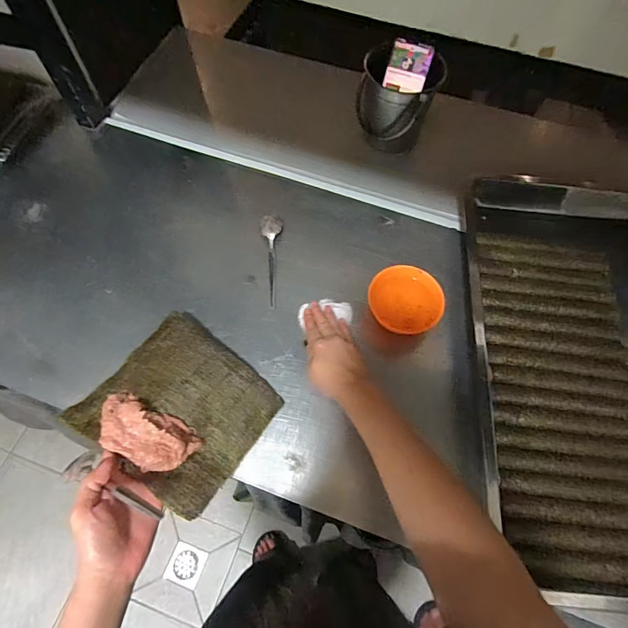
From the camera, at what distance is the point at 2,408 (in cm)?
118.8

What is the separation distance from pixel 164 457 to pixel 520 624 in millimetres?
344

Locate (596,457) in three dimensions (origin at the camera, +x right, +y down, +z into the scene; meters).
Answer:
(0.351, 0.178, 0.484)

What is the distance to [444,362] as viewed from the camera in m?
0.59

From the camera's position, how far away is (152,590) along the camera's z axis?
1.12 metres

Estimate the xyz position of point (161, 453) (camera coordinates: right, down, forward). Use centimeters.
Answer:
(-16.5, 15.0, 42.1)

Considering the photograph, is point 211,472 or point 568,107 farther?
point 568,107

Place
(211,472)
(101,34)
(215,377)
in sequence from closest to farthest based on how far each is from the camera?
(211,472) → (215,377) → (101,34)

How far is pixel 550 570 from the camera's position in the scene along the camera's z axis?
439mm

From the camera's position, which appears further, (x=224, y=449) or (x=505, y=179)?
(x=505, y=179)

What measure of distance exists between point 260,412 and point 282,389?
0.04 meters

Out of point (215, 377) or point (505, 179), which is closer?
point (215, 377)

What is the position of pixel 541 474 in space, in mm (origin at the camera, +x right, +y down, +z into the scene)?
(277, 196, 476)

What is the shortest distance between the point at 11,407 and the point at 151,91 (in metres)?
1.04

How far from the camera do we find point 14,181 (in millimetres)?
667

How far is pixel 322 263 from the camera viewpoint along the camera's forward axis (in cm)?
65.2

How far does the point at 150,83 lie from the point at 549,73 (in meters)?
0.75

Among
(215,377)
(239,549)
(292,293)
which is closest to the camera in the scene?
(215,377)

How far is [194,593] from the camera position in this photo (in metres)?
1.13

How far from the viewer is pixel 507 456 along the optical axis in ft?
1.58

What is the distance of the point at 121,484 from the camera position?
40.2cm

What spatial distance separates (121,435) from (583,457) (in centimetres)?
54.7

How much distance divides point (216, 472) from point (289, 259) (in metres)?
0.34
